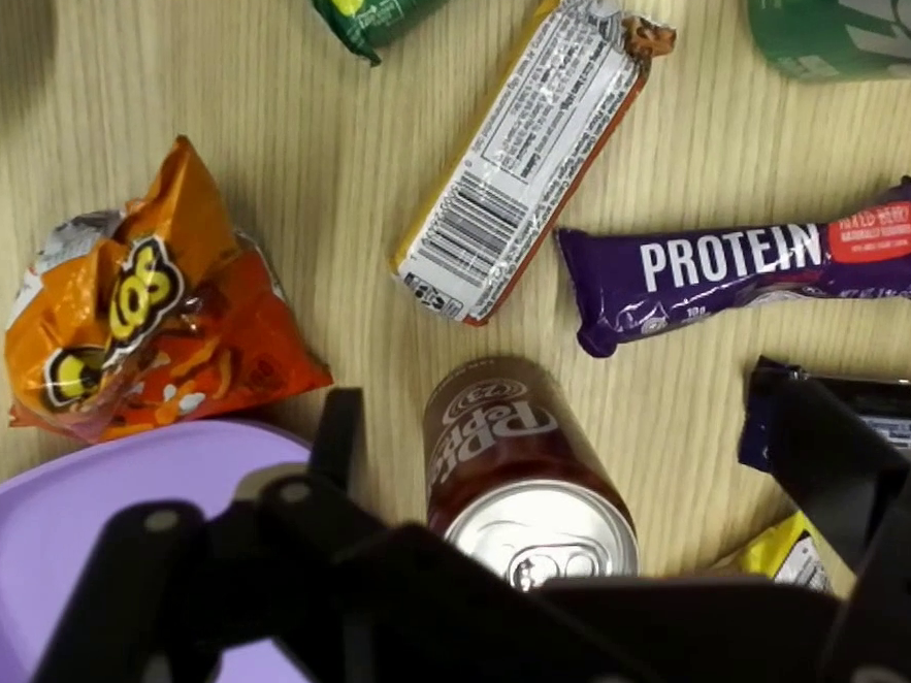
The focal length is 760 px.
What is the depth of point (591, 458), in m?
0.213
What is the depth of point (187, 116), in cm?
26.7
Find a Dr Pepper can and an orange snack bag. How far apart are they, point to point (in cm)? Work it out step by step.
Dr Pepper can: at (502, 452), depth ≈ 21.1 cm
Orange snack bag: at (156, 327), depth ≈ 22.5 cm
Gap across the image ≈ 10.7 cm
Depth gap = 22.5 - 21.1 = 1.4 cm
Straight-line distance = sqrt(gap across the image^2 + depth gap^2) = sqrt(10.7^2 + 1.4^2) = 10.8 cm
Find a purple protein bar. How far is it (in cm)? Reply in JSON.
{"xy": [777, 264], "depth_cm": 26.0}
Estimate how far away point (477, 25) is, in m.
0.259
